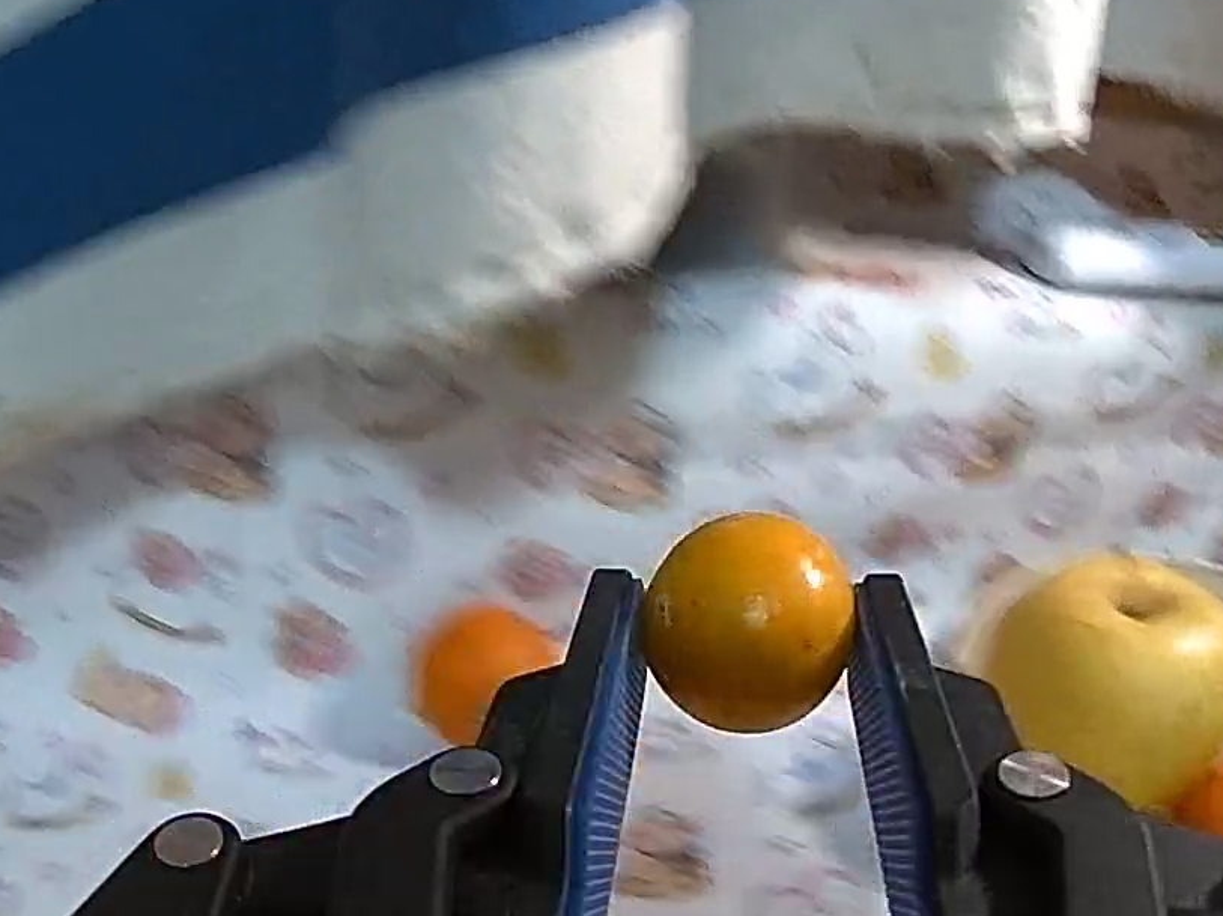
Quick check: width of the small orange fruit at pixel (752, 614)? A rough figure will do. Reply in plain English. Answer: The width across the small orange fruit at pixel (752, 614) works out to 3 cm.
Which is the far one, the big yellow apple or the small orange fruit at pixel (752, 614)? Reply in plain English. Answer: When the big yellow apple and the small orange fruit at pixel (752, 614) are compared by camera distance, the farther is the big yellow apple.
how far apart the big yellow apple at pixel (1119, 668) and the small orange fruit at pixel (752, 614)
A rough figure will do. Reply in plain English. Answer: As the crow flies, the big yellow apple at pixel (1119, 668) to the small orange fruit at pixel (752, 614) is 17 cm.
